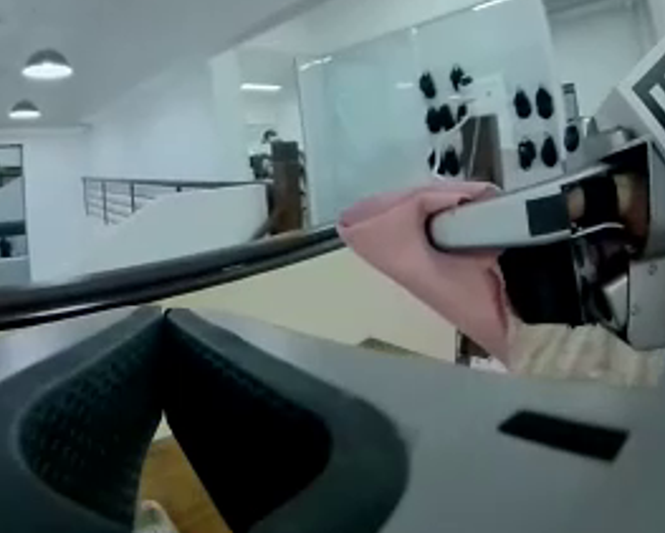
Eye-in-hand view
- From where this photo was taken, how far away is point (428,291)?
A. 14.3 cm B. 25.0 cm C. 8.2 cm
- B
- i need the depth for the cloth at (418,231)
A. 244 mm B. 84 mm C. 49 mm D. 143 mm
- A
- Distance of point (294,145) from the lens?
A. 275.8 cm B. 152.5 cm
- A
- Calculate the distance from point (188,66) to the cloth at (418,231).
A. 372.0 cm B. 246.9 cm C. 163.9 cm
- A
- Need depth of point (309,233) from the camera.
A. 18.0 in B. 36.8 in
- B
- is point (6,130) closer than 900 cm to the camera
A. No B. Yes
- B
